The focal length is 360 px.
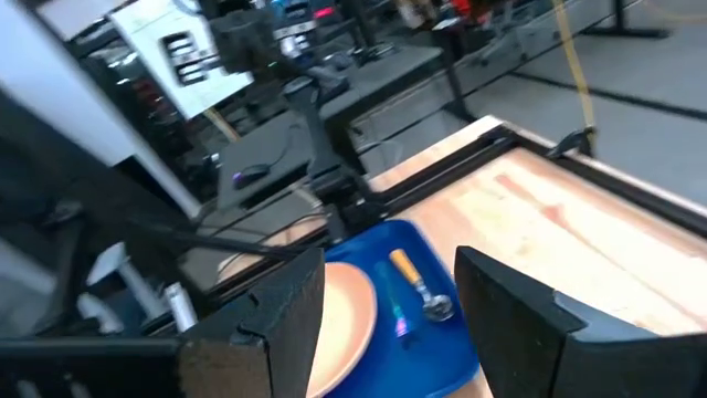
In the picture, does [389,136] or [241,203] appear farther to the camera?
[389,136]

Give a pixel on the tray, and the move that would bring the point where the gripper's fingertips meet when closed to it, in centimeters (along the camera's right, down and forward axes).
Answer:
(442, 348), offset (9.4, 17.4, 35.5)

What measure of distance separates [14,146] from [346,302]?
2.547m

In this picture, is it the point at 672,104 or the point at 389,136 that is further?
the point at 389,136

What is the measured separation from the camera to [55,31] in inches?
111.16

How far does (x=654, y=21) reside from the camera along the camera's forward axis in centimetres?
288.5

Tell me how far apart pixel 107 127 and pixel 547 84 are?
3693 millimetres

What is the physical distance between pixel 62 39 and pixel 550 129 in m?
3.797

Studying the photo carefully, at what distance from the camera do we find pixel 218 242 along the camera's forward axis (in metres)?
0.695

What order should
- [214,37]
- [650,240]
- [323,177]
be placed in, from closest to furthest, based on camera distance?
[214,37] < [650,240] < [323,177]

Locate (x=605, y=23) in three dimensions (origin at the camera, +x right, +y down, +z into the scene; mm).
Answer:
(2244, -1617, 3262)

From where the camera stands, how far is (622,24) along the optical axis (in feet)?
9.950

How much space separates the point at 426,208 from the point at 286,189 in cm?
49.9

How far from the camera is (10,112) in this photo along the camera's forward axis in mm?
2300

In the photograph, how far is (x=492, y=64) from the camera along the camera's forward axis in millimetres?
3705

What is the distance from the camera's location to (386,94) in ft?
3.452

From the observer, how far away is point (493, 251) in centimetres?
55.6

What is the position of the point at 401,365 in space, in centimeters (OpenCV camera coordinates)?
(5.3, 21.7, 47.0)
